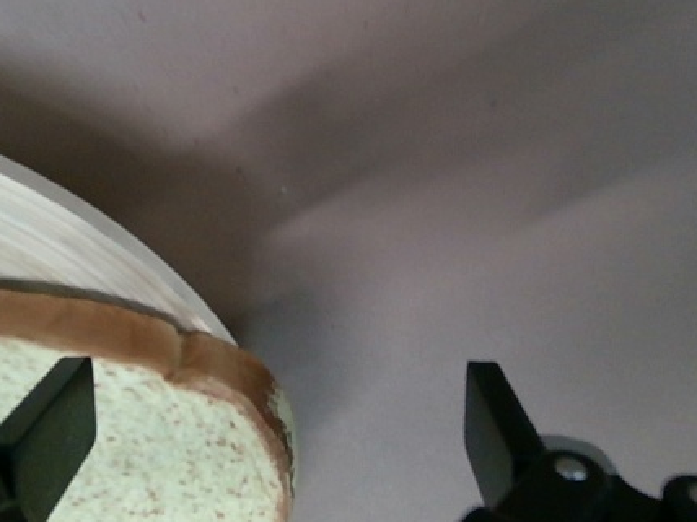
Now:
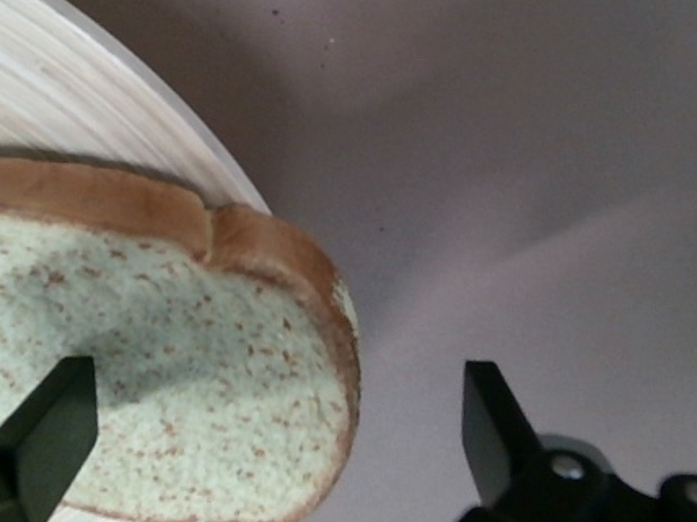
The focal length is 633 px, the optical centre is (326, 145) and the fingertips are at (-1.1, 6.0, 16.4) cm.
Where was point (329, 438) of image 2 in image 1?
[271, 506]
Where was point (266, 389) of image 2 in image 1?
[222, 469]
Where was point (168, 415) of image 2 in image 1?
[151, 485]
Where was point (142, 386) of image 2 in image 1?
[131, 463]
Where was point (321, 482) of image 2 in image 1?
out of view
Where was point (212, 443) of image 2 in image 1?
[185, 507]
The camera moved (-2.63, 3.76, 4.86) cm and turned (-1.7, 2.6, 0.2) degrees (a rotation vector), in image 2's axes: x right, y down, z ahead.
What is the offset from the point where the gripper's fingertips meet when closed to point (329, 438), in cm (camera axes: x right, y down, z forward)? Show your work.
Same point in image 1: (271, 506)
Lens distortion: small
Without the rotation = (271, 506) rotated by (1.7, -2.6, -0.2) degrees = (244, 483)
Disparity in x = 244 - 329 = -85 px
Pixels from centre = 244 - 326 = -82 px
Depth = (focal length * move right - pixels from centre * move ahead) / disparity = (633 * (-2.63) - (-82) * 4.86) / (-85) = (-1664.79 - (-398.52)) / (-85) = -1266.27 / (-85) = 14.9 cm
Right of the camera = (x - centre x) * depth / focal length = (329 - 326) * 14.9 / 633 = 0.1 cm
Down from the camera = (y - centre y) * depth / focal length = (438 - 145) * 14.9 / 633 = 6.9 cm
Offset = (right, down, depth) - fingertips = (0.1, 6.9, 14.9) - (-1.1, 6.0, 16.4) = (1.2, 0.9, -1.5) cm
Between the fingers? yes
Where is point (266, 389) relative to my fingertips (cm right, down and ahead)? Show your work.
Same point in image 1: (222, 469)
Lens distortion: small
Without the rotation = (222, 469) rotated by (1.7, -2.6, -0.2) degrees = (195, 449)
Disparity in x = 195 - 266 = -71 px
Pixels from centre = 195 - 326 = -131 px
Depth = (focal length * move right - pixels from centre * move ahead) / disparity = (633 * (-2.63) - (-131) * 4.86) / (-71) = (-1664.79 - (-636.66)) / (-71) = -1028.13 / (-71) = 14.5 cm
Right of the camera = (x - centre x) * depth / focal length = (266 - 326) * 14.5 / 633 = -1.4 cm
Down from the camera = (y - centre y) * depth / focal length = (389 - 145) * 14.5 / 633 = 5.6 cm
Offset = (right, down, depth) - fingertips = (-1.4, 5.6, 14.5) - (-1.1, 6.0, 16.4) = (-0.3, -0.4, -1.9) cm
Between the fingers? yes
